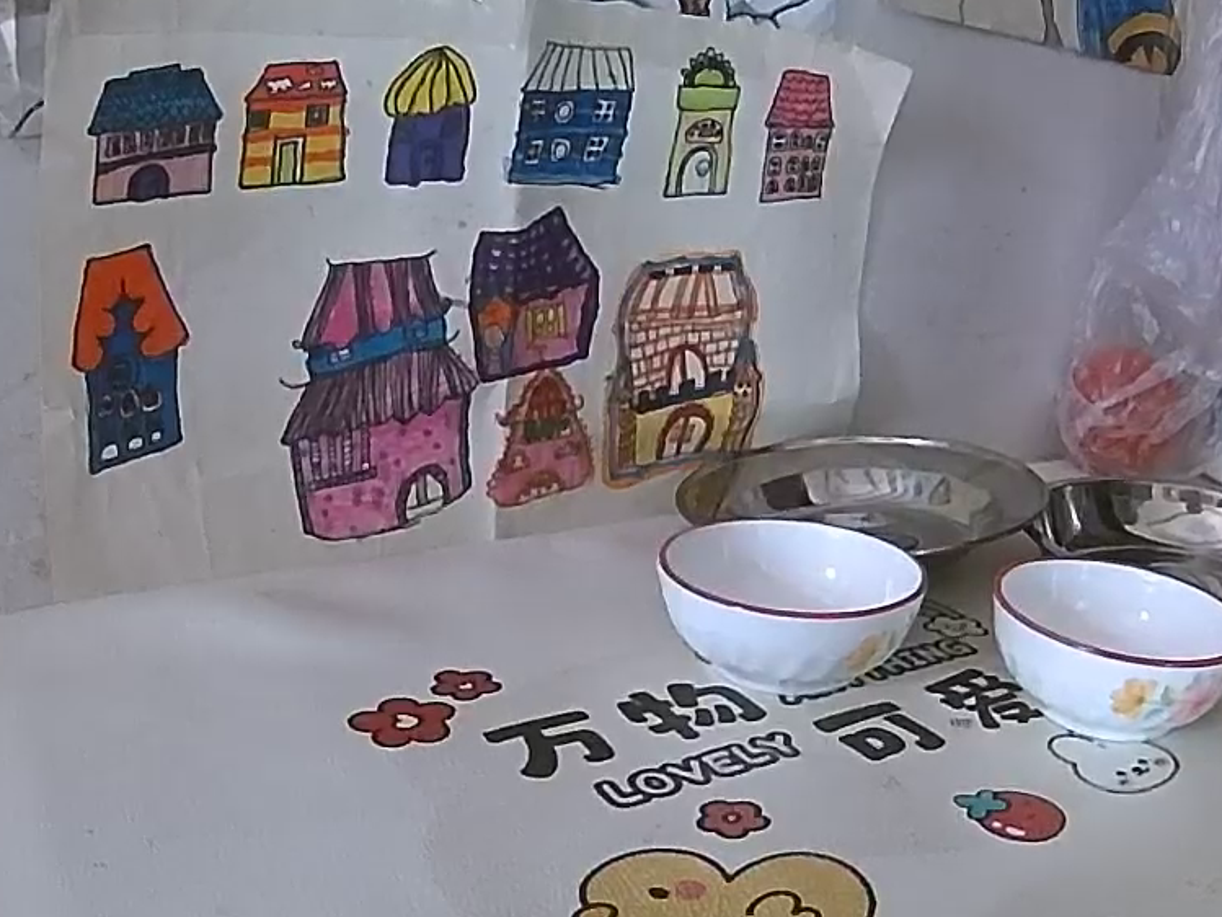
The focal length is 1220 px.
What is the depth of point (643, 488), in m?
0.543
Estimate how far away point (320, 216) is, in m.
0.423
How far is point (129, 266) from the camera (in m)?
0.391
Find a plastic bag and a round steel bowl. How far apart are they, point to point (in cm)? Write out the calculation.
Plastic bag: pixel (1167, 359), depth ≈ 60.8 cm
Round steel bowl: pixel (932, 500), depth ≈ 53.5 cm
Offset across the image ≈ 17.6 cm
Depth offset = 60.8 - 53.5 = 7.3 cm
Distance = √(offset across the image² + depth offset²) = √(17.6² + 7.3²) = 19.1 cm
